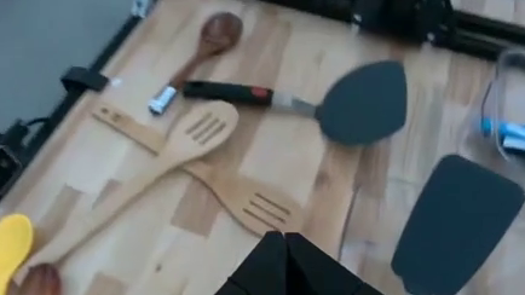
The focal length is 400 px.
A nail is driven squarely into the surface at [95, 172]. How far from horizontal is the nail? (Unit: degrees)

Roughly 90 degrees

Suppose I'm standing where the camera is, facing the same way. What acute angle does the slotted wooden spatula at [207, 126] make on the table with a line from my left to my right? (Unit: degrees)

Roughly 51 degrees

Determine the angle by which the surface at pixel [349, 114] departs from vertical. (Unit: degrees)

Roughly 55 degrees

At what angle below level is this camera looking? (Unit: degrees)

Roughly 55 degrees

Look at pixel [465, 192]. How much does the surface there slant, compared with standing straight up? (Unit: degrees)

Roughly 52 degrees

